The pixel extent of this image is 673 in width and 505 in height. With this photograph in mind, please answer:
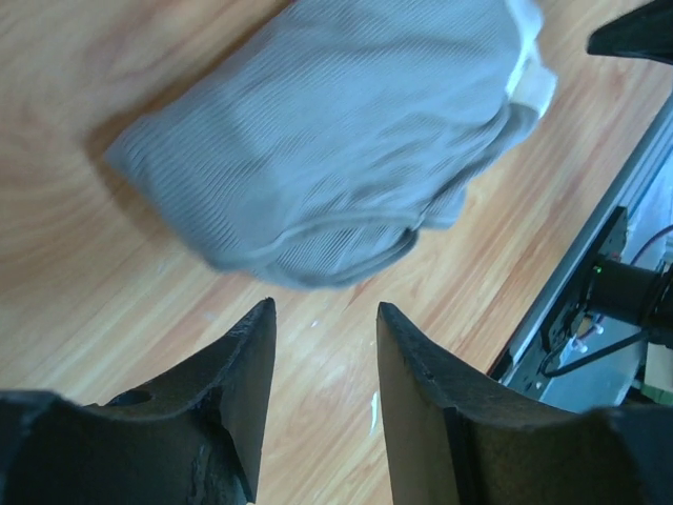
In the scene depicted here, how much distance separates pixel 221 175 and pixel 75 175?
0.046m

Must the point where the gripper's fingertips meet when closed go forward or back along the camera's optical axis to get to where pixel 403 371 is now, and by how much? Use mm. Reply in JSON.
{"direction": "back", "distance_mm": 55}

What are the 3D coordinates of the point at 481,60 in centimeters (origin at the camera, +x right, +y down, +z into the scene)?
(7.2, -9.5, 22.7)

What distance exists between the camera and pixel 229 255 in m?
0.160

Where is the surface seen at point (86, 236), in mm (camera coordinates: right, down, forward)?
(-84, -5, 150)

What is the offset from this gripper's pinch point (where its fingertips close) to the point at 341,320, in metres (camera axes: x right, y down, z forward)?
(0.006, 0.019, 0.102)

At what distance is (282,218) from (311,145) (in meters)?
0.032

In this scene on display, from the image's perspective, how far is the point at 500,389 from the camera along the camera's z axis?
8.1 cm

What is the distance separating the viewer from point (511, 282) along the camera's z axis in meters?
0.391

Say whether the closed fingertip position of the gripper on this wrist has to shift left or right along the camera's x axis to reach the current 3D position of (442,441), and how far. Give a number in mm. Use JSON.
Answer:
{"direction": "right", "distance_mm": 18}

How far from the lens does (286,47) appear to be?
16.4cm

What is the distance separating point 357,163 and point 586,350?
1.658 feet

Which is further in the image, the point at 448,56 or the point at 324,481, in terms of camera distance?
the point at 324,481

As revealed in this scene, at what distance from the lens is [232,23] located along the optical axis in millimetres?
165

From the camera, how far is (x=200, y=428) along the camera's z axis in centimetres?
5.9

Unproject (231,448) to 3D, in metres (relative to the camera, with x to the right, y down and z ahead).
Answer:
(-0.018, 0.033, 0.077)

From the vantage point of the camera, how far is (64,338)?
15.4cm

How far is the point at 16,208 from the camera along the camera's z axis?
0.442ft

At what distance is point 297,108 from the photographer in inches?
6.74

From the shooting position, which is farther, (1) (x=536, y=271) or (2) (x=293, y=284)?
(1) (x=536, y=271)

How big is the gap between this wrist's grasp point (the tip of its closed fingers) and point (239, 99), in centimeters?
7.6

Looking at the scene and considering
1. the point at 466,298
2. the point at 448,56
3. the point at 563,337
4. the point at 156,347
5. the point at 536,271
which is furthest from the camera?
the point at 563,337

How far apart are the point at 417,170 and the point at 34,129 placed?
17.0 centimetres

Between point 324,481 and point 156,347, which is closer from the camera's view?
point 156,347

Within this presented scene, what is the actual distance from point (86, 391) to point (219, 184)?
0.091m

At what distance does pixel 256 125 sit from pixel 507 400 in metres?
0.121

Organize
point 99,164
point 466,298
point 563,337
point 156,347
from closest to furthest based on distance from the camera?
1. point 99,164
2. point 156,347
3. point 466,298
4. point 563,337
